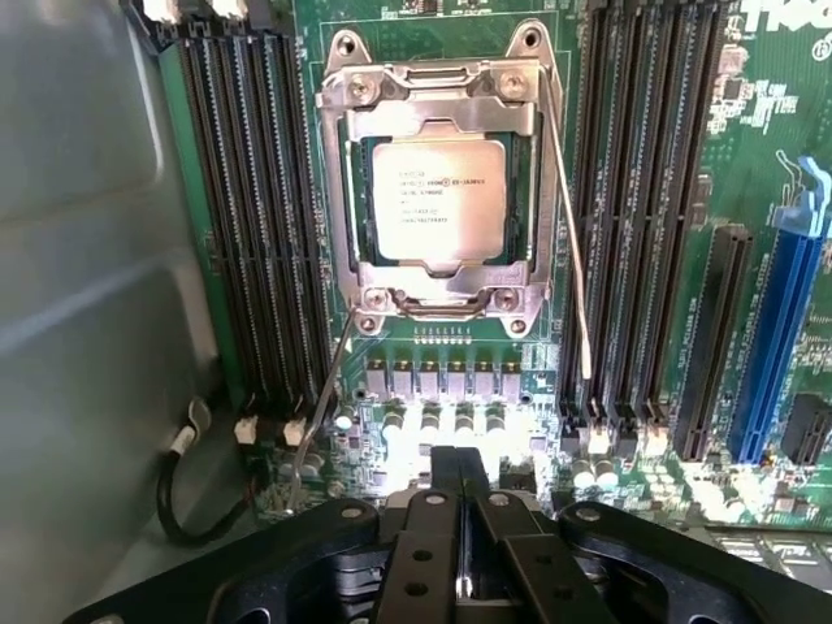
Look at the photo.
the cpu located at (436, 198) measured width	4.4 centimetres.
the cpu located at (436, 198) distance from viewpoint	16.8 centimetres.
